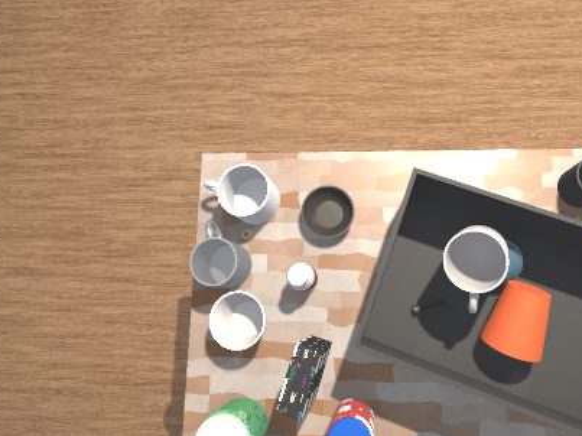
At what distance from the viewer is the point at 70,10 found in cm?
212.0

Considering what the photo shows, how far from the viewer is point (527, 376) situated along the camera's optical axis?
0.831m

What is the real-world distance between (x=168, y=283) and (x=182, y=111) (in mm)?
623

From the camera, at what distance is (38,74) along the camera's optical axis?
6.875 feet

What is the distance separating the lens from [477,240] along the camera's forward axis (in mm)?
804

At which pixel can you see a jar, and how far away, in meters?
(351,433), 0.727 meters

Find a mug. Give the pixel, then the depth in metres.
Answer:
(247, 194), 0.948 metres

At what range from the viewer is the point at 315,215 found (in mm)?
922

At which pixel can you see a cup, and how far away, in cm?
[519, 322], 75.7 cm

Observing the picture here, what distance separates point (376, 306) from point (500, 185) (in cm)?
29.4

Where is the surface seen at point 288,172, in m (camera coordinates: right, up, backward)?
(-0.004, 0.082, -0.946)

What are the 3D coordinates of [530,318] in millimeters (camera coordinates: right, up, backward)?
(342, -143, -753)

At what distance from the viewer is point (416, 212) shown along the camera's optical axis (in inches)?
35.27

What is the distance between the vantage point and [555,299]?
2.756 feet

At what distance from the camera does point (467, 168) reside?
89.6cm
